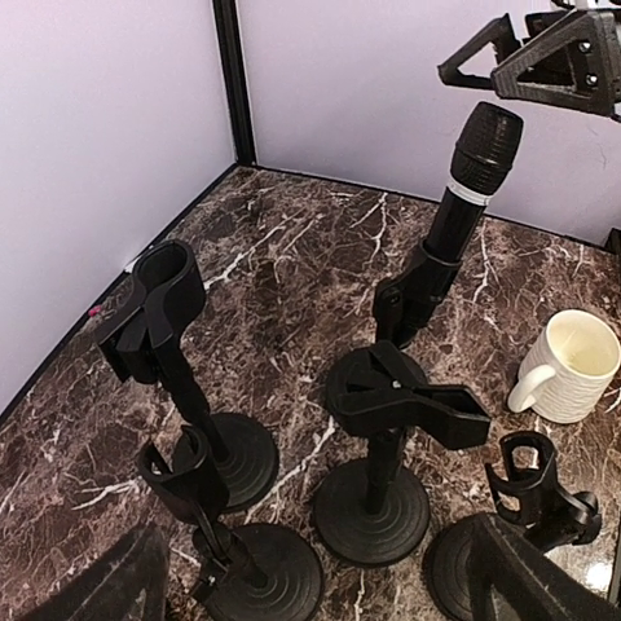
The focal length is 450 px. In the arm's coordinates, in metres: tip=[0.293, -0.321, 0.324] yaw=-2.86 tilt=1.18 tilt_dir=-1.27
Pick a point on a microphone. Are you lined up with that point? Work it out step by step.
Microphone: at (470, 181)
Spot straight below the gripper: below the picture
Error right in the picture ≈ 0.108 m
Error up in the picture ≈ 0.239 m
Picture right, in the arm's axes = (cos(yaw), sin(yaw)) = (cos(-2.86), sin(-2.86)) = (-0.961, -0.278)
Picture up, in the arm's axes = (-sin(yaw), cos(yaw)) = (0.278, -0.961)
Move = error right × picture right + error up × picture up = 0.108 × (-0.961, -0.278) + 0.239 × (0.278, -0.961) = (-0.037, -0.260) m
New position = tip + move = (0.293, -0.321) + (-0.037, -0.260) = (0.256, -0.581) m
Length of the move = √((-0.037)² + (-0.260)²) = 0.263 m
Lined up (within 0.02 m)? 0.263 ≥ 0.02, so no
